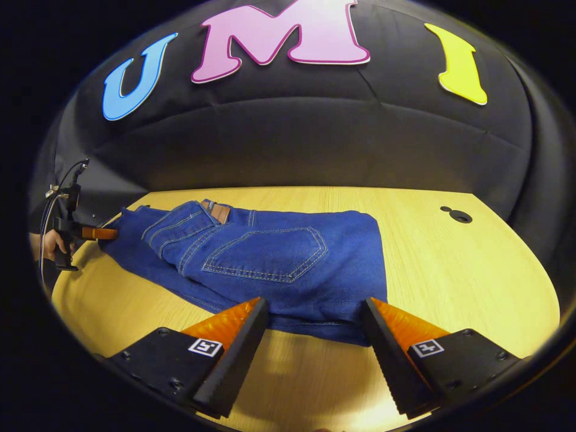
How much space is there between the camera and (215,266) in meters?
0.178

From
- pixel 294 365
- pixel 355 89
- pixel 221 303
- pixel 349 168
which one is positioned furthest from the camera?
pixel 349 168

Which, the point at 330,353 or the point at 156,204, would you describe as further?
the point at 156,204

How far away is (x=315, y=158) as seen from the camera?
377 millimetres

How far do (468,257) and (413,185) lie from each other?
0.240 metres

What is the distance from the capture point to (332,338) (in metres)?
0.125

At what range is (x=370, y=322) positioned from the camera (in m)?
0.102

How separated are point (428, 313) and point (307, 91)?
1.382ft

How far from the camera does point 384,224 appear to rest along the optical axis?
27.7cm

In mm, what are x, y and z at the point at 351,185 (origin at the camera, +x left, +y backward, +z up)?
(-138, -403, 78)

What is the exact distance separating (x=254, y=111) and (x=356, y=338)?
42.7 cm

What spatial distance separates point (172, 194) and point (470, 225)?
735mm

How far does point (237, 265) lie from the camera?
17.7cm

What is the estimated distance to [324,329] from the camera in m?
0.131

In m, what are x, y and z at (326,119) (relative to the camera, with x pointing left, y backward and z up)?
(-0.068, -0.317, 0.208)

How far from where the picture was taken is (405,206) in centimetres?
31.6

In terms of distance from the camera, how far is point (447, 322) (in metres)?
0.114

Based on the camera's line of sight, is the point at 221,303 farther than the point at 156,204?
No

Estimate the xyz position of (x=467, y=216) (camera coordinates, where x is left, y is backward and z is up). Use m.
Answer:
(-0.360, -0.264, 0.001)

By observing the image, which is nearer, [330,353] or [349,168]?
[330,353]

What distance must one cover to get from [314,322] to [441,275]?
0.566ft

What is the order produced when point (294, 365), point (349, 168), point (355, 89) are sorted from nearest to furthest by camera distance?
point (294, 365) → point (355, 89) → point (349, 168)

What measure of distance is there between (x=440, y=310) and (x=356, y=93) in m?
0.399
